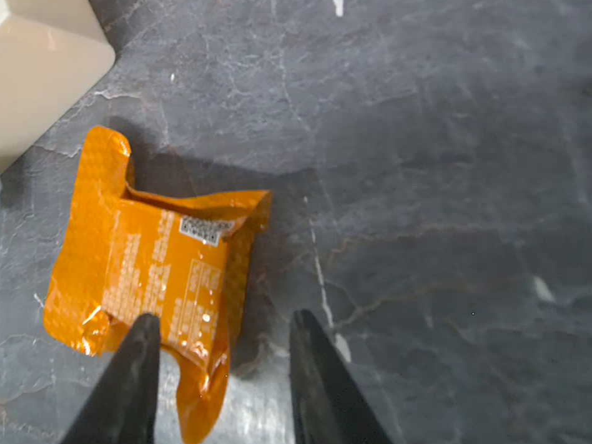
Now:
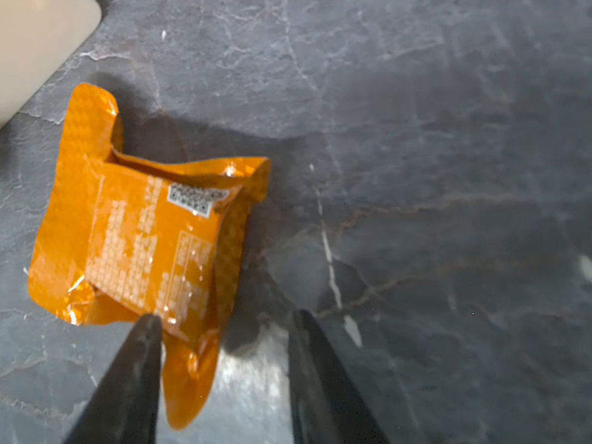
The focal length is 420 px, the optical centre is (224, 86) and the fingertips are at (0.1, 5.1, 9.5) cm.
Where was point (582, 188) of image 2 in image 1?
[534, 219]
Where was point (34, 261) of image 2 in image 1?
[49, 294]
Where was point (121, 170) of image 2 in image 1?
[135, 206]
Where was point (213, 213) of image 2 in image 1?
[221, 242]
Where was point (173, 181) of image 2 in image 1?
[184, 214]
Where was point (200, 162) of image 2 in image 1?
[208, 196]
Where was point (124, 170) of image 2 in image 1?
[138, 205]
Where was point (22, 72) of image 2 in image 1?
[41, 110]
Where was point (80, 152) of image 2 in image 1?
[94, 189]
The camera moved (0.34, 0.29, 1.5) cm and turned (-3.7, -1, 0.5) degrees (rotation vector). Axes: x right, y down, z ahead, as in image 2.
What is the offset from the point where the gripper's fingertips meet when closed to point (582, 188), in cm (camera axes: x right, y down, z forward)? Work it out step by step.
Same point in image 1: (534, 219)
Lens distortion: small
Corrected for the turn = (534, 219) rotated by (3.7, 1, -0.5) degrees = (541, 189)
Disparity in x = 541 - 582 = -41 px
Pixels from centre = 541 - 224 = 317 px
Depth = (focal length * move right - pixels from centre * move ahead) / disparity = (420 * 0.34 - 317 * 1.5) / (-41) = (142.8 - 475.5) / (-41) = -332.7 / (-41) = 8.1 cm
Right of the camera ≈ 7.0 cm
Down from the camera ≈ 1.8 cm
Offset = (right, down, depth) - fingertips = (7.0, 1.8, 8.1) - (0.1, 5.1, 9.5) = (6.9, -3.3, -1.4) cm
Between the fingers? no
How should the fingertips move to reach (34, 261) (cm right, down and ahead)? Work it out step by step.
Same point in image 1: (49, 294)
Lens distortion: small
Corrected for the turn = (49, 294) rotated by (3.7, 1, -0.5) degrees = (64, 261)
Disparity in x = 64 - 34 = 30 px
Pixels from centre = 64 - 224 = -160 px
Depth = (focal length * move right - pixels from centre * move ahead) / disparity = (420 * 0.34 - (-160) * 1.5) / 30 = (142.8 - (-240)) / 30 = 382.8 / 30 = 12.8 cm
Right of the camera ≈ -5.8 cm
Down from the camera ≈ 5.0 cm
Offset = (right, down, depth) - fingertips = (-5.8, 5.0, 12.8) - (0.1, 5.1, 9.5) = (-5.9, -0.1, 3.3) cm
Between the fingers? no
